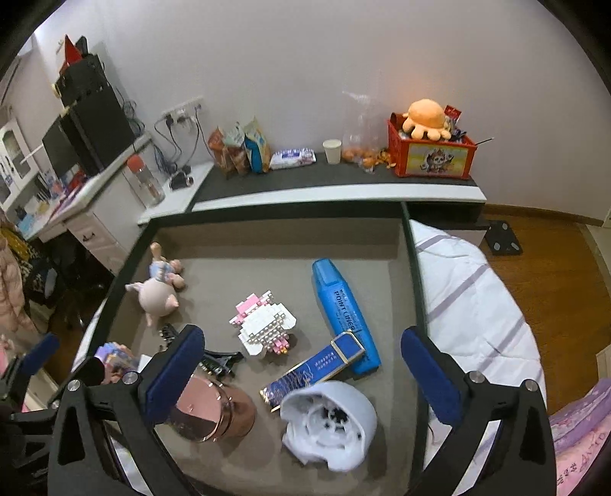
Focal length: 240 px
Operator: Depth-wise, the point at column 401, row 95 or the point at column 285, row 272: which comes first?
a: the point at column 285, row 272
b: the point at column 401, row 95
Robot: a
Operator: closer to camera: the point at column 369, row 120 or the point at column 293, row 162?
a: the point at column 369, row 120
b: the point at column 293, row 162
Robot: a
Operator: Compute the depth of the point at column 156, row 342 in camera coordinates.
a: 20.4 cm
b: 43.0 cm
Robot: a
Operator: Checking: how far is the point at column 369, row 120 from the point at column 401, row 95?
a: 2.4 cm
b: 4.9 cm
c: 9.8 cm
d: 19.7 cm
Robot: d
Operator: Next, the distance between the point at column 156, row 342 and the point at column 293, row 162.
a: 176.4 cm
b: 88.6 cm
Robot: b
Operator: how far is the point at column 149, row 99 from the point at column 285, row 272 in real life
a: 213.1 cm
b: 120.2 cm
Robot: b
